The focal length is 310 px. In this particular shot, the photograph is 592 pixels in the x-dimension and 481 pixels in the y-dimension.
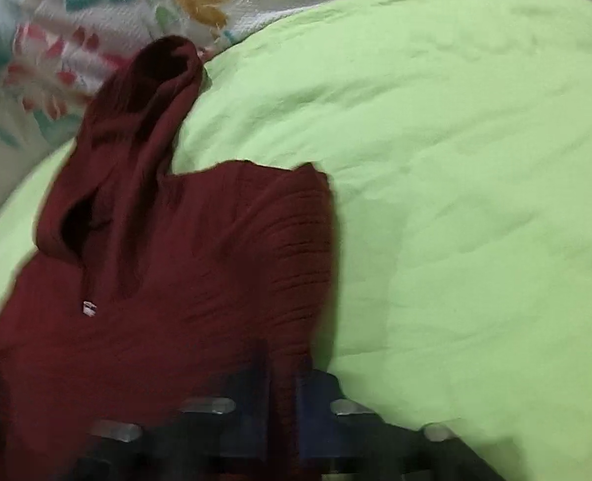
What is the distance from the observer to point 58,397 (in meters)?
0.16

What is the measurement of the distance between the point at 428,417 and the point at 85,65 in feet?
1.68

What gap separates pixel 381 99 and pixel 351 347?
172 mm

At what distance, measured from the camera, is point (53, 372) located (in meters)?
0.17

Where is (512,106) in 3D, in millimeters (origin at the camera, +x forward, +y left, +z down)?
(161, -156, -100)

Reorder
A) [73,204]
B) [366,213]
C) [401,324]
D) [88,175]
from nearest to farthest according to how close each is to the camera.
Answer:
[401,324], [366,213], [73,204], [88,175]

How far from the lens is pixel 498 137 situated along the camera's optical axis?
0.15 m

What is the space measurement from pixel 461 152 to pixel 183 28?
372 millimetres

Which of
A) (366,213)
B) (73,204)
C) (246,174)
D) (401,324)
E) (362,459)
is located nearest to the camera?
(362,459)

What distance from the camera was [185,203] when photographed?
21.5 cm

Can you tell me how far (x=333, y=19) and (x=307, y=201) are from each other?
0.920 feet

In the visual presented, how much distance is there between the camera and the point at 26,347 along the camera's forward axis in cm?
20.0

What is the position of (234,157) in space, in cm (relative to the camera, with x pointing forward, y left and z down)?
(22.9, 4.7, -6.6)

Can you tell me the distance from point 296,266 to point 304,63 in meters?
0.21

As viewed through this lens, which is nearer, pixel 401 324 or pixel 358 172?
pixel 401 324

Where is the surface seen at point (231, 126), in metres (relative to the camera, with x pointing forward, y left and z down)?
(0.244, 0.054, -0.099)

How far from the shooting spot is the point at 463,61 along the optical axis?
19.9 cm

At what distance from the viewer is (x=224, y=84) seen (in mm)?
290

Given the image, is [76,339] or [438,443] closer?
[438,443]

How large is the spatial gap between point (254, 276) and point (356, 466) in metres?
0.10

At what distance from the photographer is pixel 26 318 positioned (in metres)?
0.23

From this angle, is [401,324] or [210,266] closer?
[401,324]

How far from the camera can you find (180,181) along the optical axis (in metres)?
0.23
